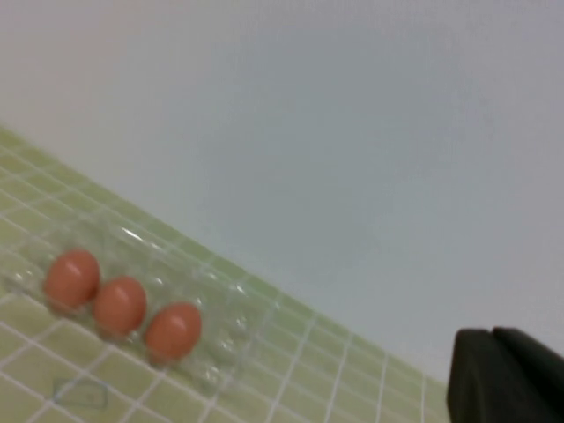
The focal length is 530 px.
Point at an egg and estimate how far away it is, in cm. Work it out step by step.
Position in the image: (120, 304)
Edge pixels: (100, 326), (141, 285)
Apparent size = sqrt((141 - 100)**2 + (326 - 285)**2) = 58 px
Physical size ~ 4.5 cm
Depth = focal length * physical size / apparent size = 530 * 4.5 / 58 = 41.1 cm
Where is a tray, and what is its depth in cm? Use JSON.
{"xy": [221, 292], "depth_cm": 57.5}
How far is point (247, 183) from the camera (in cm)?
63.7
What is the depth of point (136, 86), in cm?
64.1
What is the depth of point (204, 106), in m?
0.624
